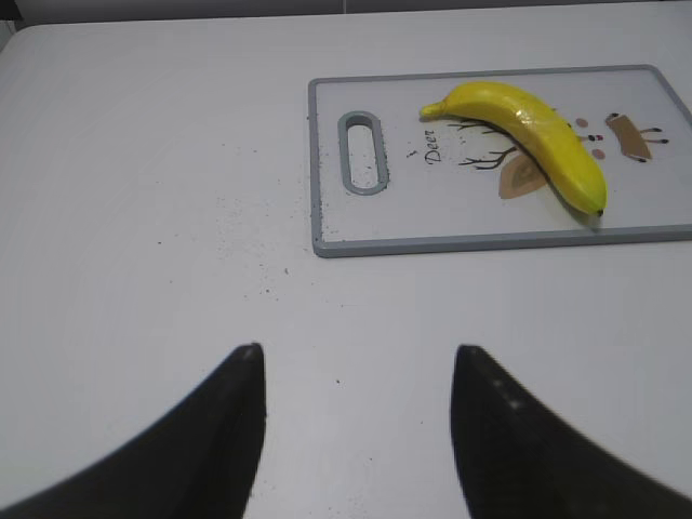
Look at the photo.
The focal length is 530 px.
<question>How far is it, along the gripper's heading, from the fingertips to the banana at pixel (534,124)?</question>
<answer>About 356 millimeters.</answer>
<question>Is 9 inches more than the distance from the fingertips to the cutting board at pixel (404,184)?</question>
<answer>nope</answer>
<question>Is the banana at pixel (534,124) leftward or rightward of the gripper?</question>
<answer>Pretty sure it's right.</answer>
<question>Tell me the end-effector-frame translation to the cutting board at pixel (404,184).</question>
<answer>Shift 44 millimeters to the right, 38 millimeters down and 344 millimeters forward.</answer>
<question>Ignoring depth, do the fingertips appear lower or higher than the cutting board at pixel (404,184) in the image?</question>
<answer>The fingertips are lower in the image.</answer>
